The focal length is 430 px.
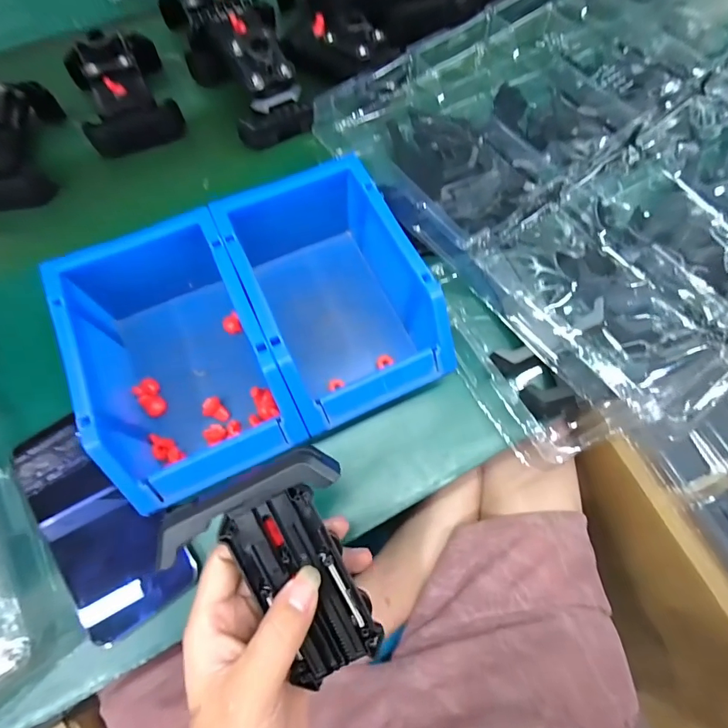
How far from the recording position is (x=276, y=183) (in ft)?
1.08

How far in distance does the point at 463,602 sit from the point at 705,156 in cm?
50.4

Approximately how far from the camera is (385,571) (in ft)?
1.72

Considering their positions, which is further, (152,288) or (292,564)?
(152,288)

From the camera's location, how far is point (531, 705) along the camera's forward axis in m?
0.40

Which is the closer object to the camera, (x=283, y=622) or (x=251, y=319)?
(x=283, y=622)

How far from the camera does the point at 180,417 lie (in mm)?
330

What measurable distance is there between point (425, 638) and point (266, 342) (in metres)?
0.39

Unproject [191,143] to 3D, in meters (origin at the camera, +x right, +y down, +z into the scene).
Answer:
(-0.185, -0.236, 0.455)

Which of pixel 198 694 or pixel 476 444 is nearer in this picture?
pixel 198 694

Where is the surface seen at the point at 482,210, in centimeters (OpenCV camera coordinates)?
(9.9, -12.8, 35.6)

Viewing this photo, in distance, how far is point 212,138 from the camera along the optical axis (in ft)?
1.48

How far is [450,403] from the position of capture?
34.4cm

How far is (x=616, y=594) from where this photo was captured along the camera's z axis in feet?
2.08

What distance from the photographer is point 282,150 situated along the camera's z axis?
448mm

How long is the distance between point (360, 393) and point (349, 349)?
0.06m

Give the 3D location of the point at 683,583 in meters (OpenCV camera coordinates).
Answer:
(0.365, 0.251, 0.486)

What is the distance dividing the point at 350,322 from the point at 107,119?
1.064ft

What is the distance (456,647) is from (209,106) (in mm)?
633

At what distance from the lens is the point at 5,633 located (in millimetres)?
268

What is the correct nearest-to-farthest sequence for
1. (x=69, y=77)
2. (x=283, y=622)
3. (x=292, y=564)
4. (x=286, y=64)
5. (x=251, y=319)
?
(x=283, y=622) < (x=292, y=564) < (x=251, y=319) < (x=286, y=64) < (x=69, y=77)

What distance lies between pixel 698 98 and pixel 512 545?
0.47m

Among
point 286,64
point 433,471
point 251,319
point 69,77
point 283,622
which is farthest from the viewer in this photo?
point 69,77
